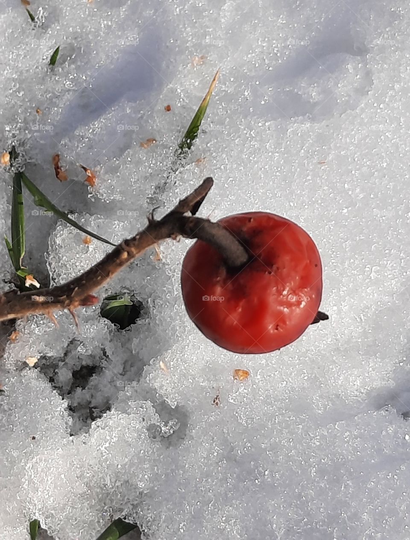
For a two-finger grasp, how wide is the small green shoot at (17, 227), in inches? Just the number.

0.1

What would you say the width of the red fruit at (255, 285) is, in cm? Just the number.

2.1

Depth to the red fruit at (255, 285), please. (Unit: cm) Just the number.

10.9

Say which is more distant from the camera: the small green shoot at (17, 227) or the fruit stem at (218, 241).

small green shoot

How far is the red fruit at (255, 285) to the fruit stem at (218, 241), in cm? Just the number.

1.0

